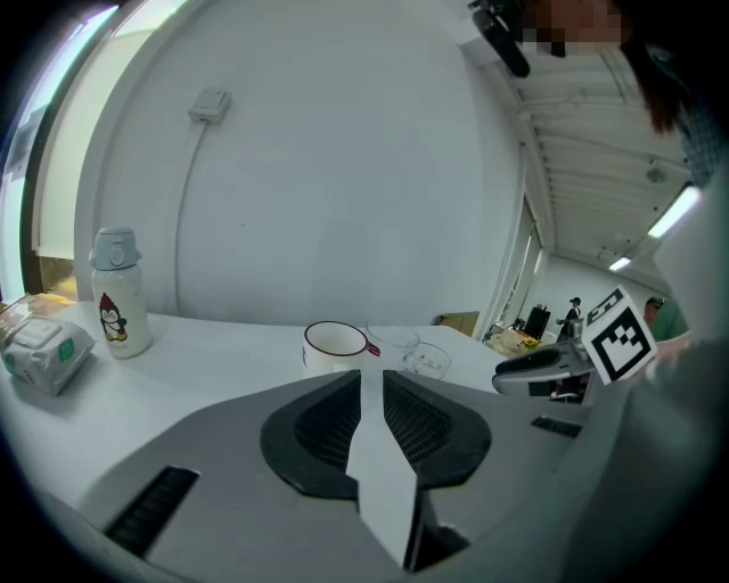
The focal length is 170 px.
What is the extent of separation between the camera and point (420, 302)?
2.579ft

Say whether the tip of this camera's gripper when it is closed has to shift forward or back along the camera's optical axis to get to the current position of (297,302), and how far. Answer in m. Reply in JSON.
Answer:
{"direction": "forward", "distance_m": 0.381}

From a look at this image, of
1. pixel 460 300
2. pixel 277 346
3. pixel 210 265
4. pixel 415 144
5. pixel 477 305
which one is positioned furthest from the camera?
pixel 477 305

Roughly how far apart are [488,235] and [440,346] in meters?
0.97

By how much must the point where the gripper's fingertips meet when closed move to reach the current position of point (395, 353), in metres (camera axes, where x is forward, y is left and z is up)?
(0.093, -0.027, -0.026)

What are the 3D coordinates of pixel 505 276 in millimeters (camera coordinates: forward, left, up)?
(1332, -1271, 123)

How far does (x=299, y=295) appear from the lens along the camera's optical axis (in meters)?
0.49

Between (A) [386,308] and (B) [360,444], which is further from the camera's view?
(A) [386,308]

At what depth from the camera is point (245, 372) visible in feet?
0.69

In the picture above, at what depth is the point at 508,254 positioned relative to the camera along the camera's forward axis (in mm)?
1280

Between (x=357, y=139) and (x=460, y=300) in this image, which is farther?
(x=460, y=300)

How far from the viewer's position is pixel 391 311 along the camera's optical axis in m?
0.70

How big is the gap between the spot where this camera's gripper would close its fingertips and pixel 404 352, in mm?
105

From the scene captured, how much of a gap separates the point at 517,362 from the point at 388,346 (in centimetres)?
18.4

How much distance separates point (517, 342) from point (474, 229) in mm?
1324

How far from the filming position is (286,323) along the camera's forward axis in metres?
0.49

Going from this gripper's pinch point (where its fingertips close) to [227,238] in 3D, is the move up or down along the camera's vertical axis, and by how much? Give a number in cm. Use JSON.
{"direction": "up", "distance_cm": 17.9}

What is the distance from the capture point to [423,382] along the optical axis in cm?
8.7

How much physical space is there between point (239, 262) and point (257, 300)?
0.11 m

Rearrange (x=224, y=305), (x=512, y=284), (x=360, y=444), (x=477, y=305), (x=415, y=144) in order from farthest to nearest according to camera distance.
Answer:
(x=512, y=284) → (x=477, y=305) → (x=415, y=144) → (x=224, y=305) → (x=360, y=444)

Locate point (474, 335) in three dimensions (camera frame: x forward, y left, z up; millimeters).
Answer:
(1386, -974, -417)

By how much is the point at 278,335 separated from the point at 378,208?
18.52 inches

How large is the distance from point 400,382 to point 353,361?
93mm

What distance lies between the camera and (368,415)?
19.8cm

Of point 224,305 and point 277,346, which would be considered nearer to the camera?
point 277,346

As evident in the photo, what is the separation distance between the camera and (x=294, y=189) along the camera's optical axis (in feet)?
1.29

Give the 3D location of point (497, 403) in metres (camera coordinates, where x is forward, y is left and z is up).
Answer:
(0.057, -0.058, -0.051)
